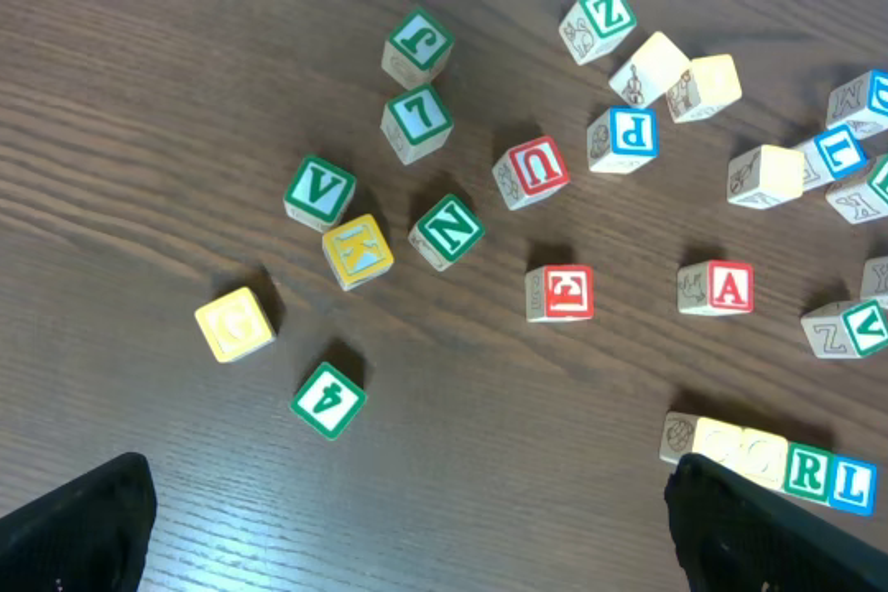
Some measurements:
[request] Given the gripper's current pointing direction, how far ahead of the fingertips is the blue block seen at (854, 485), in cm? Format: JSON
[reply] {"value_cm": 16.3}
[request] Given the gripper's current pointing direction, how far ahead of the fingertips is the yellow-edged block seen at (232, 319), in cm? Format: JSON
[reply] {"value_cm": 17.0}
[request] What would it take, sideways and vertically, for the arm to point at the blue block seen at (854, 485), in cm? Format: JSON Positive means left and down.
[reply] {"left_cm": -26.7, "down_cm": 16.7}
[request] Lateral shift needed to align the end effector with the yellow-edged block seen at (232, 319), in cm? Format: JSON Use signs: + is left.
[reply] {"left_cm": 8.9}
